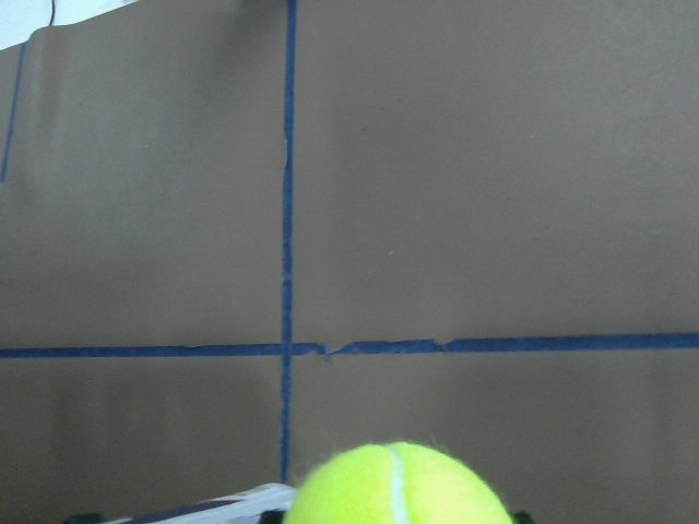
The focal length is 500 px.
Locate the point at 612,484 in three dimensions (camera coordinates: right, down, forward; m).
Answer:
(0.163, 0.140, 0.315)

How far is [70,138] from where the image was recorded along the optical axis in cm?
58.1

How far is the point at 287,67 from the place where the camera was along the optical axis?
481mm

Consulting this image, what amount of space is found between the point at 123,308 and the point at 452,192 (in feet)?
1.099

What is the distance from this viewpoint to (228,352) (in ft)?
1.447

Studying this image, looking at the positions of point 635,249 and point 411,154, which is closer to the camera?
point 635,249

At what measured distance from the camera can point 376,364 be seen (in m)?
0.388

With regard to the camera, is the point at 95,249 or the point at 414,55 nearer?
the point at 414,55

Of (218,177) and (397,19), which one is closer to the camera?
(397,19)

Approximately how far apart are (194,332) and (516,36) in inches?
14.56

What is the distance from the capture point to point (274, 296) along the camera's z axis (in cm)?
43.5

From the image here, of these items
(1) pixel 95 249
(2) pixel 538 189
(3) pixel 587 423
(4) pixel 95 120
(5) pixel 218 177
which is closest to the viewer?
(3) pixel 587 423

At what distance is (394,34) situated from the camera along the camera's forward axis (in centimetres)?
44.3

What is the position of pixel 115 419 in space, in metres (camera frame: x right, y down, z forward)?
(-0.221, 0.149, 0.473)

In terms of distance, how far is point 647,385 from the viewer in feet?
1.045

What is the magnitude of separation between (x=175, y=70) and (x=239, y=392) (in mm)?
346

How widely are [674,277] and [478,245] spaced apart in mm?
127

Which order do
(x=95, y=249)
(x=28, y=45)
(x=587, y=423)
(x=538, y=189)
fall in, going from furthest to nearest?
(x=28, y=45), (x=95, y=249), (x=538, y=189), (x=587, y=423)

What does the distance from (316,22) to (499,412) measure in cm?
38.0

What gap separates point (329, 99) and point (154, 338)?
0.275 metres

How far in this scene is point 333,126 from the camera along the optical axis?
448 mm

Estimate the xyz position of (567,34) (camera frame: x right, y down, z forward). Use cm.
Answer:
(16.5, -17.3, 38.5)

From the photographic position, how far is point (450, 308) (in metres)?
0.375
